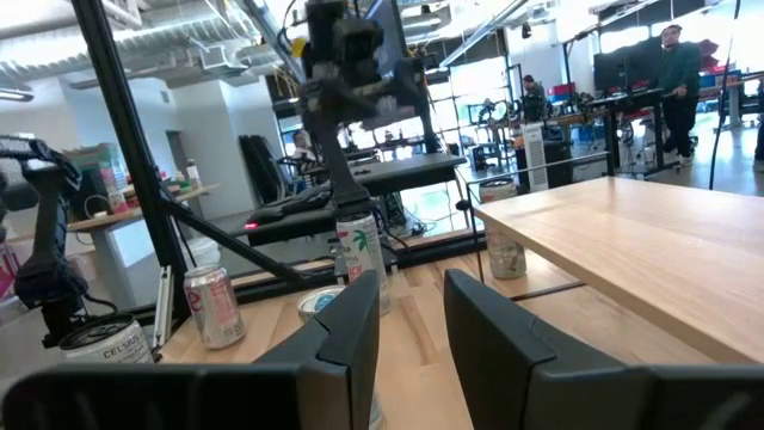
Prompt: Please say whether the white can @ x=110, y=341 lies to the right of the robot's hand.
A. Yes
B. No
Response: B. No

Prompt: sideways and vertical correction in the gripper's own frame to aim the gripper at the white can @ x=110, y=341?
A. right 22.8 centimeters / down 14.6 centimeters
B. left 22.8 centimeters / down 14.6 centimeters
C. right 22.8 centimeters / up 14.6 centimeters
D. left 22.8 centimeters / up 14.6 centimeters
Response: B. left 22.8 centimeters / down 14.6 centimeters

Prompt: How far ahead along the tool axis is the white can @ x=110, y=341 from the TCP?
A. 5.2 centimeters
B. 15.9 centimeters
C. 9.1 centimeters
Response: B. 15.9 centimeters

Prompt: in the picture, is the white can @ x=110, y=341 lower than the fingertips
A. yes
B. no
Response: A. yes

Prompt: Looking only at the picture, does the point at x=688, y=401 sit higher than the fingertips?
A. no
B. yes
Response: A. no

